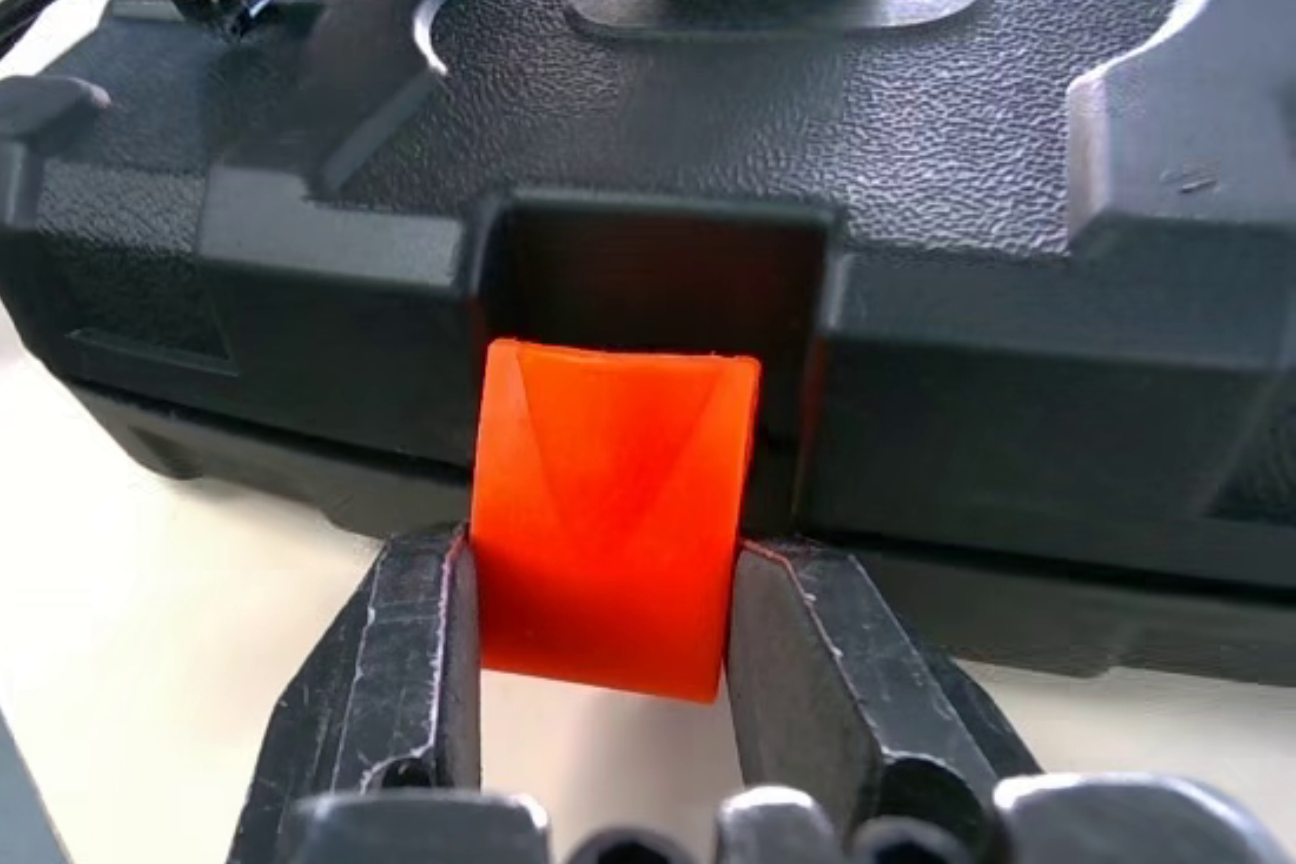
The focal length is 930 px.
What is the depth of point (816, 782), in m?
0.07
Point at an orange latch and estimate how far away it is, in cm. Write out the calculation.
Pixel: (616, 514)
Edge pixels: (583, 683), (625, 353)
Size in pixels = √((625 − 583)² + (683 − 353)²) = 333 px
Physical size ≈ 3.7 cm
Distance = focal length × physical size / size in pixels = 930 × 3.7 / 333 = 10.3 cm
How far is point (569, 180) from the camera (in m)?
0.11
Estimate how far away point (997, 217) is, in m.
0.09
